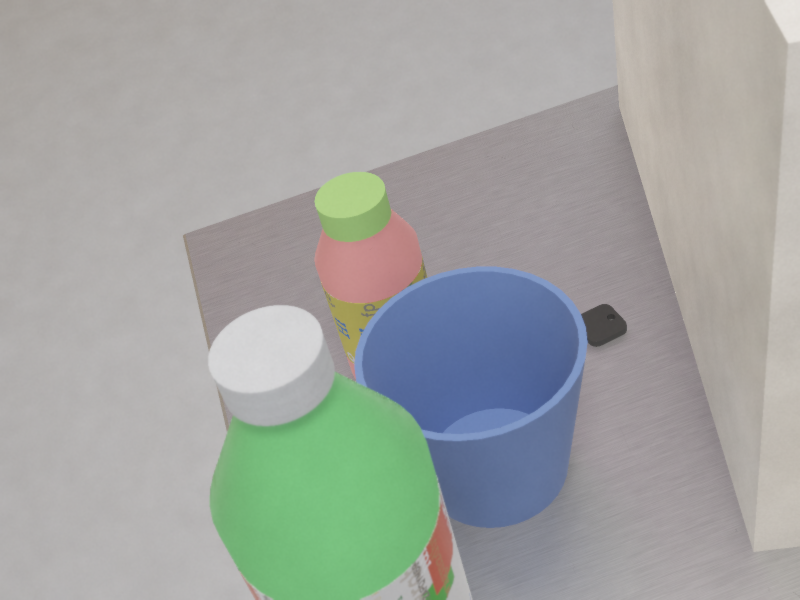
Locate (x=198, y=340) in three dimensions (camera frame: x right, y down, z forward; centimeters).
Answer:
(-34.2, 6.9, 176.9)

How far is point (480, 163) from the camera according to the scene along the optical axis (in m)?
0.597

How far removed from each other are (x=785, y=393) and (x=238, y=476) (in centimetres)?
17.4

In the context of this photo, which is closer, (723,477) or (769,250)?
(769,250)

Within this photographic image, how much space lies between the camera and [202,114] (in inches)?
89.98

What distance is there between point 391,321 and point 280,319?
152 mm

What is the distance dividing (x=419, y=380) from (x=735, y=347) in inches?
5.24

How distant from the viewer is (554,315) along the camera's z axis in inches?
16.18

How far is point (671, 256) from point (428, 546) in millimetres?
242

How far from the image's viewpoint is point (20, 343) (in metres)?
1.855

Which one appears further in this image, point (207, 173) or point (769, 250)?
point (207, 173)

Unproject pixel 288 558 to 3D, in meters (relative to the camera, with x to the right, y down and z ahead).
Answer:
(-0.030, 0.069, 0.278)

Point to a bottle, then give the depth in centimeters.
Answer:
[323, 475], 27.2 centimeters

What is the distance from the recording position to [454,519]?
42.9 cm

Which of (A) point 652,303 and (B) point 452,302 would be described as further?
(A) point 652,303

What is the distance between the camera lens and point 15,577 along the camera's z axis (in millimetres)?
1490

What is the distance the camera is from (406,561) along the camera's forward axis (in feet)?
0.958

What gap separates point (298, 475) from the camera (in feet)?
0.889
